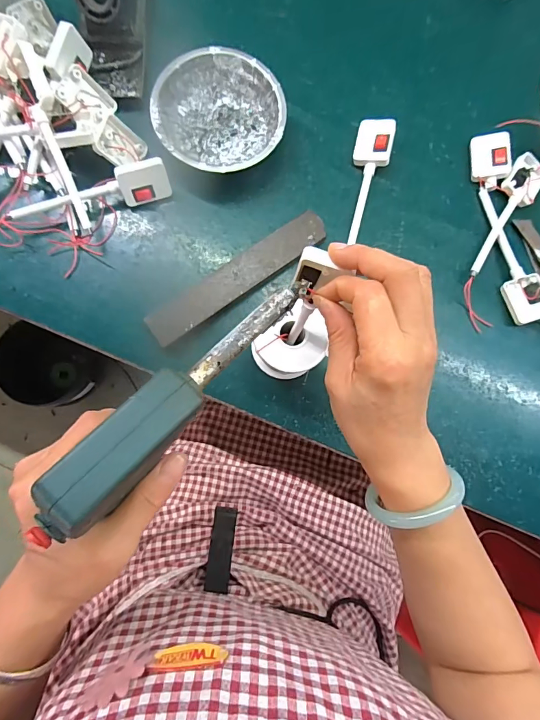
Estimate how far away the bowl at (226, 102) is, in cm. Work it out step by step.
Endpoints: (149, 108), (286, 108)
Actual span ≈ 14.1 cm
Span in pixels = 286 − 149 = 137 px
Focal length ≈ 400 px
Depth = focal length × actual span ÷ span in pixels = 400 × 14.1 ÷ 137 = 41.2 cm
